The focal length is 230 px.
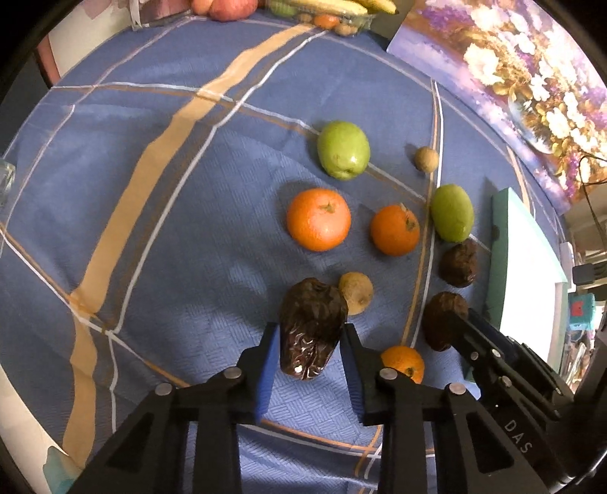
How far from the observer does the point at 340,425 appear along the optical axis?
14.3cm

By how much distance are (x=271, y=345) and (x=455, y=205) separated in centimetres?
17.9

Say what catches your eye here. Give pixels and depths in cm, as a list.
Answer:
- small tan fruit [356,293]: 14.8 cm
- green fruit [343,149]: 14.9 cm
- little brown nut [426,159]: 18.4 cm
- wrinkled dark fruit [312,328]: 12.3 cm
- blue checked table [152,236]: 13.8 cm

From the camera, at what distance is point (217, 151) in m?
0.157

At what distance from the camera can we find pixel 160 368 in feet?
0.407

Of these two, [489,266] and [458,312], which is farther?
[489,266]

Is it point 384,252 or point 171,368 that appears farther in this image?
point 384,252

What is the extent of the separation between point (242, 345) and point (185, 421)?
8.1 centimetres

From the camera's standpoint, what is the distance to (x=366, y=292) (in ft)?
0.492

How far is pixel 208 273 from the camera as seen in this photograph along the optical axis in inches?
5.67

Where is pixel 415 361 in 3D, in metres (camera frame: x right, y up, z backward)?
(0.075, -0.066, -0.140)

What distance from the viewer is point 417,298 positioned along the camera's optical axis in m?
0.176

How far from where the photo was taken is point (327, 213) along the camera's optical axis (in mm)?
137

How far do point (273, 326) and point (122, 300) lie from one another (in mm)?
115

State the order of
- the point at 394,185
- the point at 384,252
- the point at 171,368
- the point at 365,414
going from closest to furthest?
the point at 365,414 → the point at 171,368 → the point at 384,252 → the point at 394,185

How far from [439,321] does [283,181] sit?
0.156 meters

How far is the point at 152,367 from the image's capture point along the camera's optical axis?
122 millimetres

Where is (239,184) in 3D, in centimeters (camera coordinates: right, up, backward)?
(-4.9, 6.0, -15.8)
